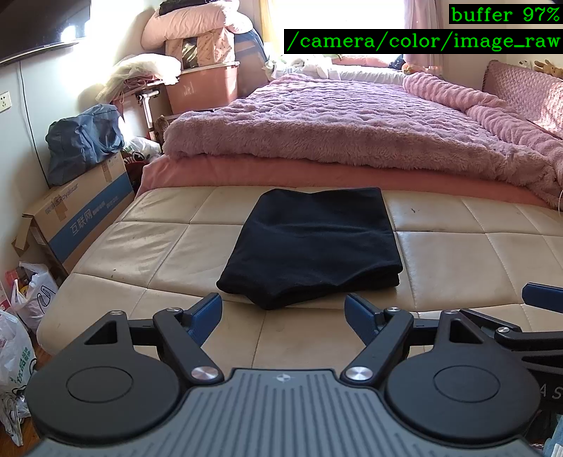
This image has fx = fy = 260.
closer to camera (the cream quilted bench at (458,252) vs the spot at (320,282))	The spot at (320,282)
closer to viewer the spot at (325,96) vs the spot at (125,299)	The spot at (125,299)
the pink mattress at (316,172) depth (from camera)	0.605m
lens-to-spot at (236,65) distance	1.776m
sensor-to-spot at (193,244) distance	0.437m
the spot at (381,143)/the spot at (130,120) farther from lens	The spot at (130,120)
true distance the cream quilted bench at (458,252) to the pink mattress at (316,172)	0.365m
